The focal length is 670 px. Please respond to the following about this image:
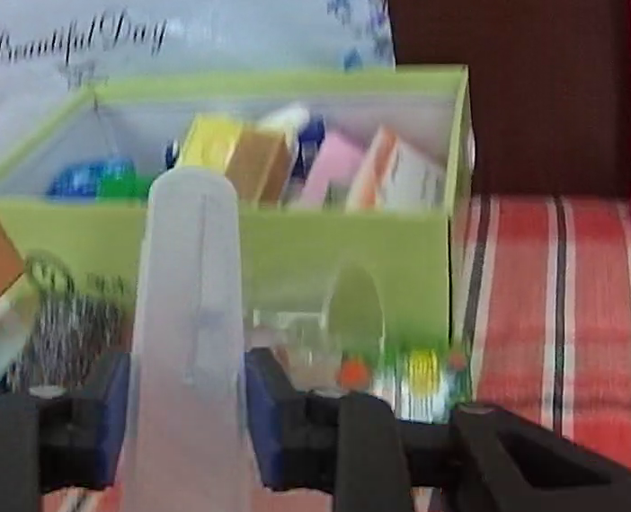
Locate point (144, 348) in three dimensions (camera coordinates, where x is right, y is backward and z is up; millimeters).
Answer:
(-35, -134, -19)

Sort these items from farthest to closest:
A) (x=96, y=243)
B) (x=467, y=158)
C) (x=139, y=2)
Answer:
(x=139, y=2)
(x=467, y=158)
(x=96, y=243)

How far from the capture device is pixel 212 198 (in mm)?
167

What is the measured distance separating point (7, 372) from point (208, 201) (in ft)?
0.726

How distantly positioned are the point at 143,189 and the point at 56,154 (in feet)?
0.334

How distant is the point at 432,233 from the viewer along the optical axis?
28.4 cm

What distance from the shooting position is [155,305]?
0.142 metres

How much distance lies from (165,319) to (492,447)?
7.9 cm

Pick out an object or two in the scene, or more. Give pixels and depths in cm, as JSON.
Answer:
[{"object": "long translucent plastic case", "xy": [189, 303], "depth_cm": 14.4}, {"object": "green box", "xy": [344, 240], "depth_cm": 29.7}]

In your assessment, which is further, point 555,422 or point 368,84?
point 368,84

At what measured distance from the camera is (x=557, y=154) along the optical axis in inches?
16.84

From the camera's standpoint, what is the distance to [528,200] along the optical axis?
1.436ft

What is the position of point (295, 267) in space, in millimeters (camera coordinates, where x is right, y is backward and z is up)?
(-9, -315, -5)

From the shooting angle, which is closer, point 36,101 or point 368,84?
point 368,84

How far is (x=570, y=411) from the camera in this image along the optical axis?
29.4cm

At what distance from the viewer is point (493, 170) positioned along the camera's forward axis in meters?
0.445

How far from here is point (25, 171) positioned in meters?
0.403

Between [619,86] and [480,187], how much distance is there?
0.120 metres
